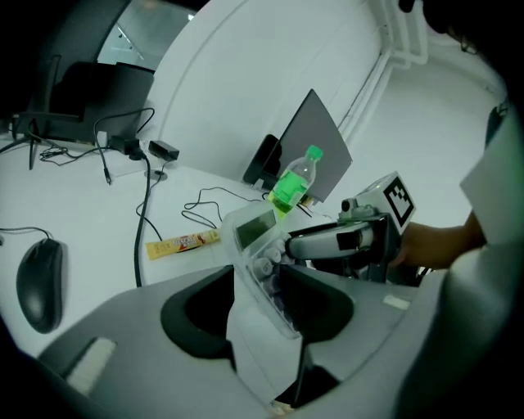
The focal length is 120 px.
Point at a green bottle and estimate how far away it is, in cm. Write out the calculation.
Location: (297, 177)
Edges: (284, 171), (308, 188)
Size in pixels = sqrt((308 - 284)**2 + (188 - 171)**2) = 29 px
Real size ~ 5.7 cm
Depth = focal length * real size / size in pixels = 120 * 5.7 / 29 = 23.6 cm
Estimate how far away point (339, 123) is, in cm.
76.3
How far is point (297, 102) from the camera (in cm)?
52.7
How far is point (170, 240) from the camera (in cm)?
16.1
